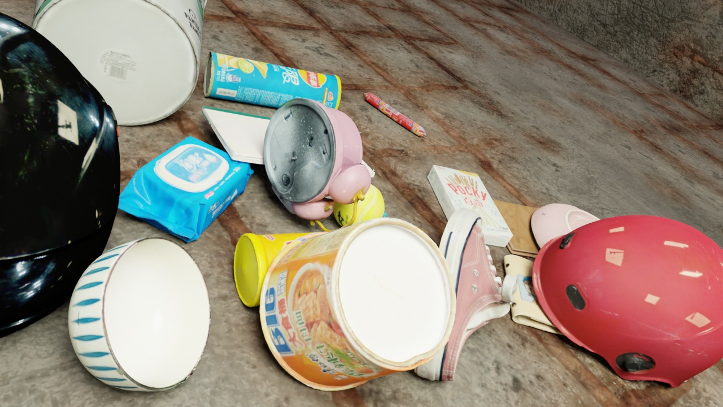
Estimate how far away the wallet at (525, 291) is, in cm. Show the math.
Opposite edges: (509, 254), (540, 330)
Physical size parallel to the image plane: about 10.7 cm
Apparent size = sqrt((540 - 509)^2 + (330 - 254)^2) = 82 px
Focal length: about 520 px
Depth = focal length * physical size / apparent size = 520 * 10.7 / 82 = 67.9 cm
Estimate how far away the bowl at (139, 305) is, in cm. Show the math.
Opposite edges: (147, 238), (147, 391)
Physical size parallel to the image plane: about 12.1 cm
Apparent size = 391 - 238 = 153 px
Depth = focal length * physical size / apparent size = 520 * 12.1 / 153 = 41.1 cm
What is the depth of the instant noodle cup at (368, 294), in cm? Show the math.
Opposite edges: (260, 304), (455, 304)
Physical size parallel to the image plane: about 17.0 cm
Apparent size = 455 - 260 = 195 px
Depth = focal length * physical size / apparent size = 520 * 17.0 / 195 = 45.3 cm
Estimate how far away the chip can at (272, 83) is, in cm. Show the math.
Opposite edges: (204, 73), (340, 99)
Physical size parallel to the image plane: about 22.4 cm
Apparent size = sqrt((340 - 204)^2 + (99 - 73)^2) = 138 px
Depth = focal length * physical size / apparent size = 520 * 22.4 / 138 = 84.4 cm
